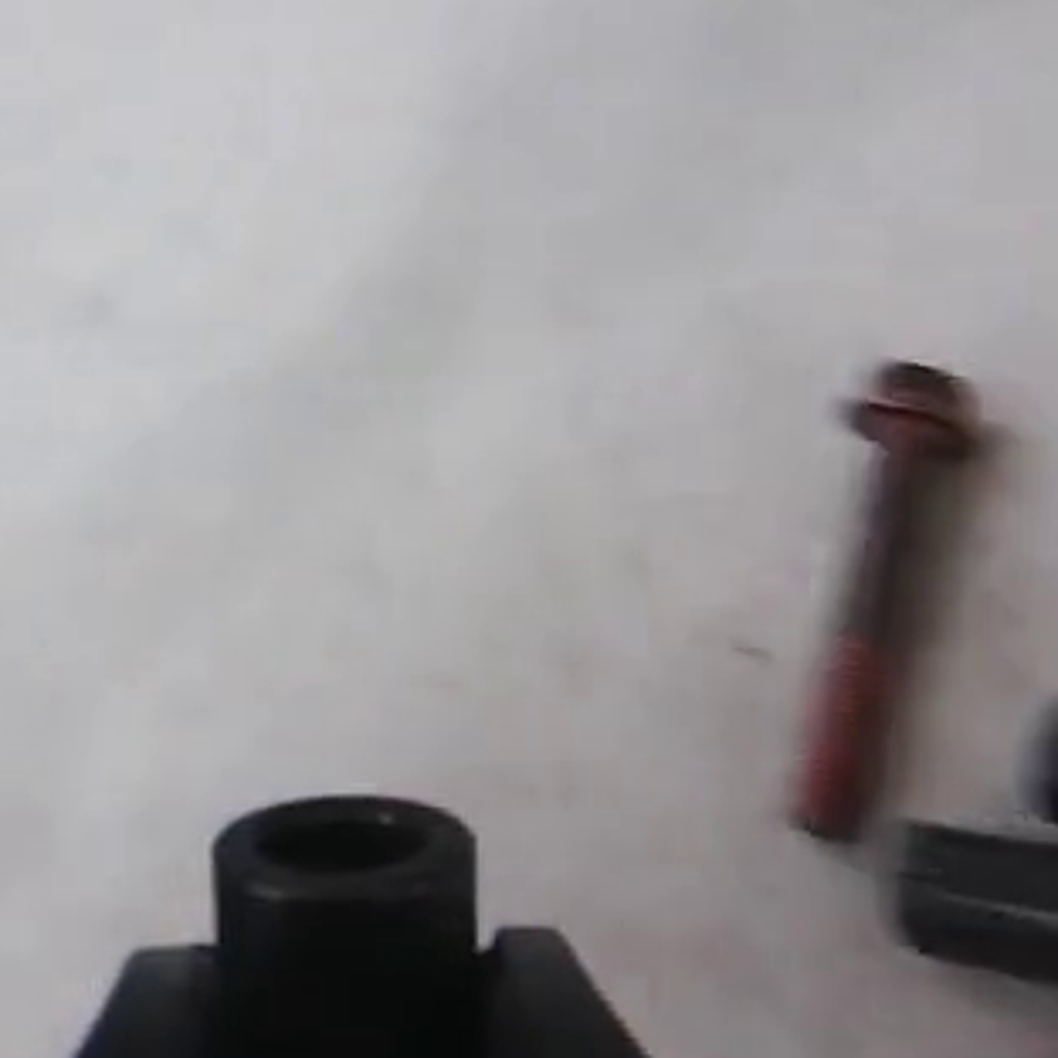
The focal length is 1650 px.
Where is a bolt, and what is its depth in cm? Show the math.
Position in the image: (920, 412)
Edge pixels: (857, 832), (921, 369)
Size in the image = √((921 − 857)² + (832 − 369)²) = 467 px
Real size ≈ 6.8 cm
Depth = focal length × real size / size in the image = 1650 × 6.8 / 467 = 24.0 cm
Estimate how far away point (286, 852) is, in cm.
11.8
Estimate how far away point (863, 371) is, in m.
0.255
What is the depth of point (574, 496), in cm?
27.3
